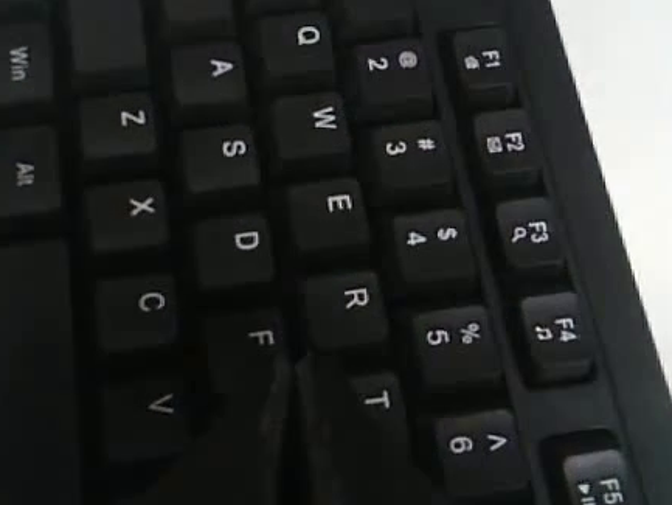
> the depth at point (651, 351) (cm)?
Approximately 15.1 cm.
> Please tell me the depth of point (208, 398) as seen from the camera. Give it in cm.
Close to 13.6 cm.
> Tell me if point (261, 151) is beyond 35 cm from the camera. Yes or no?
no
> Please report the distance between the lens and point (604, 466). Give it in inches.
5.5 in, roughly.
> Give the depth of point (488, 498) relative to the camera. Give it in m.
0.136 m or so.
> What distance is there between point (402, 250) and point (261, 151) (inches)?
It's about 1.4 in.
